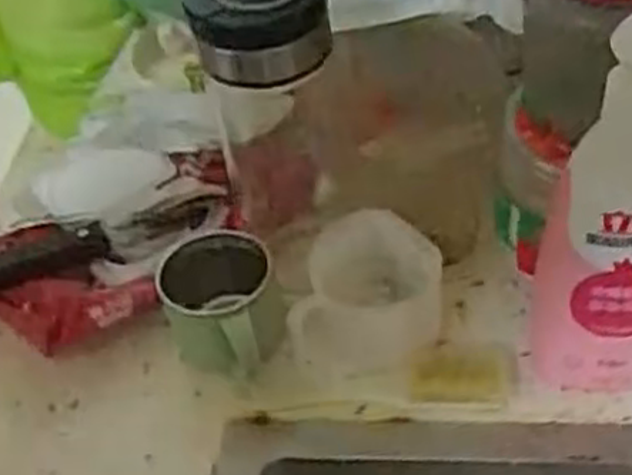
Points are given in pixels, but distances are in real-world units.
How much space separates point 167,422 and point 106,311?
0.07 meters

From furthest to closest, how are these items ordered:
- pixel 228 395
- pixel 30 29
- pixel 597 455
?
1. pixel 30 29
2. pixel 228 395
3. pixel 597 455

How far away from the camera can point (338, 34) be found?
25.13 inches

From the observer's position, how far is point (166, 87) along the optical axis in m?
0.66

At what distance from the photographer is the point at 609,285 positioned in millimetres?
478

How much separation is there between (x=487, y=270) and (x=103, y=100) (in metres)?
0.28

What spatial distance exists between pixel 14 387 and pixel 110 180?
0.545 ft

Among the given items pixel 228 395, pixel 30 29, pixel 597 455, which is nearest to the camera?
pixel 597 455

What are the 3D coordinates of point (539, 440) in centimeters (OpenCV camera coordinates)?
(12.3, 11.1, 52.6)

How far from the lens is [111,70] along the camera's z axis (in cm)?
67.5

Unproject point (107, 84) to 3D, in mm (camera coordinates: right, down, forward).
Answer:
(-134, -99, 677)

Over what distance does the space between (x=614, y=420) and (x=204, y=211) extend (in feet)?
0.96

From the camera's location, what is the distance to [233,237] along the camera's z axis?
0.60m

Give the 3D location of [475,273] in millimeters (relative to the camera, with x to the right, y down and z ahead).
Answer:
(101, 22, 617)

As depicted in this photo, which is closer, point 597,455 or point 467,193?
point 597,455

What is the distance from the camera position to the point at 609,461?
0.52 meters

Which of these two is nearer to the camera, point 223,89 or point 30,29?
point 223,89

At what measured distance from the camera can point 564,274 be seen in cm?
48.6

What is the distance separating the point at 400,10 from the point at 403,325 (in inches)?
8.44

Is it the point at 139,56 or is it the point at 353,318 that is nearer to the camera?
the point at 353,318

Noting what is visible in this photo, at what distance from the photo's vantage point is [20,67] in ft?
2.34

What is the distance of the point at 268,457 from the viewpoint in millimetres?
545
